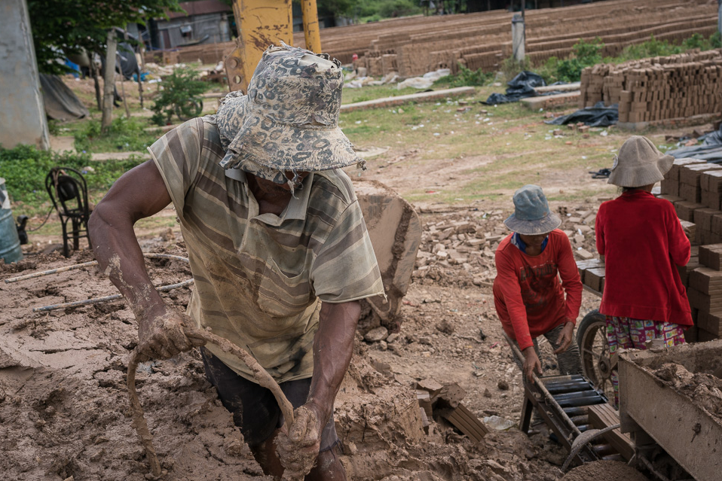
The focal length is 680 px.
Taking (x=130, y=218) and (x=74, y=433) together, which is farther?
(x=74, y=433)

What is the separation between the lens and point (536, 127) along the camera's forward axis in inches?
540

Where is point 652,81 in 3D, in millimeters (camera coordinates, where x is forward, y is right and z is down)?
(12525, 5210, -2848)

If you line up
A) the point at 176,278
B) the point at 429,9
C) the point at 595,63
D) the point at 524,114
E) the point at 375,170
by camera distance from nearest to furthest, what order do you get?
the point at 176,278, the point at 375,170, the point at 524,114, the point at 595,63, the point at 429,9

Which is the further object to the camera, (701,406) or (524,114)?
(524,114)

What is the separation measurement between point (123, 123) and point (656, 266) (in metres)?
15.4

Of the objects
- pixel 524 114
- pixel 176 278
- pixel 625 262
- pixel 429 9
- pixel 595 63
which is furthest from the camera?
pixel 429 9

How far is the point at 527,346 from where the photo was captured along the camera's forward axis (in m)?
4.09

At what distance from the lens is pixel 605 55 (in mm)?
19401

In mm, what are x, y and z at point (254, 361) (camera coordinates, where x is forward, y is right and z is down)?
(2115, -334, 379)

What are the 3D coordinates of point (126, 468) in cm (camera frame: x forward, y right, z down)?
(257, -90, 88)

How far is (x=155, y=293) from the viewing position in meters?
2.23

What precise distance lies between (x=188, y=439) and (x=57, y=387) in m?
0.87

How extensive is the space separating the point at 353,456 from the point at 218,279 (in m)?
1.36

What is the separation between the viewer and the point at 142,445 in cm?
269

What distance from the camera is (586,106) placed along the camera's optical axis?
1438 cm

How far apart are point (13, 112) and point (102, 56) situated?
16.9ft

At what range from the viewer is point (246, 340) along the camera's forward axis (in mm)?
2589

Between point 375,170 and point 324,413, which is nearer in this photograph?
point 324,413

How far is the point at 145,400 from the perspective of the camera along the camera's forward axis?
122 inches

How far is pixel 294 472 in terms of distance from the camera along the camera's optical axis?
6.68ft

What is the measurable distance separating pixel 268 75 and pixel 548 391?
2865mm

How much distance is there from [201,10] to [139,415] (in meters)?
45.4
